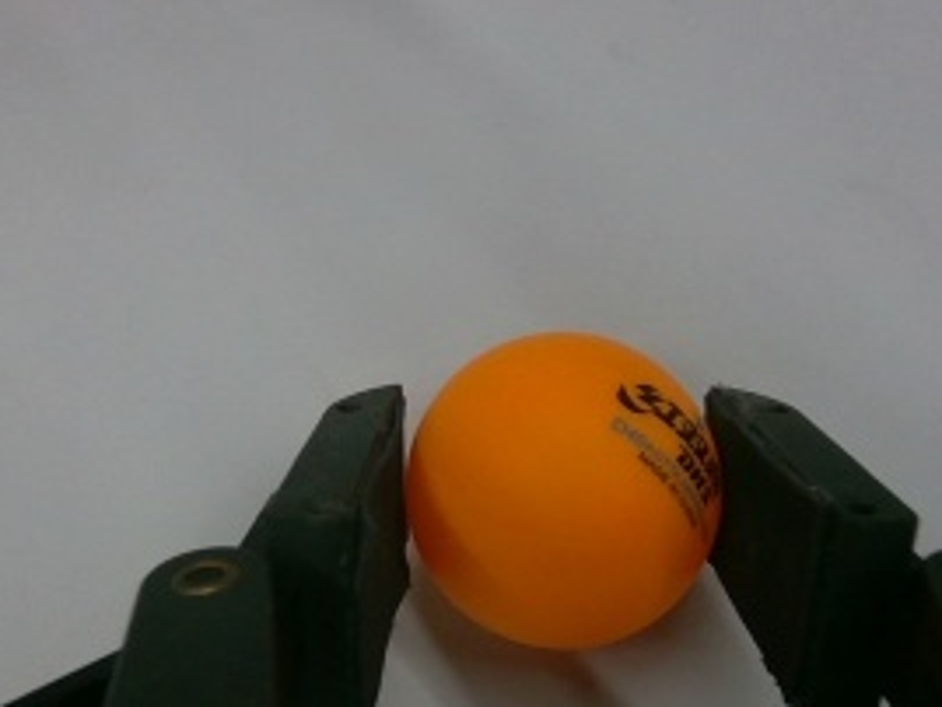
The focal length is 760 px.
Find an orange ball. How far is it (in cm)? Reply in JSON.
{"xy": [558, 488], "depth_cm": 7.3}
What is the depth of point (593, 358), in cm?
7.9
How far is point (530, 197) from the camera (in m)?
0.14
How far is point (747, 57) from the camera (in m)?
0.16
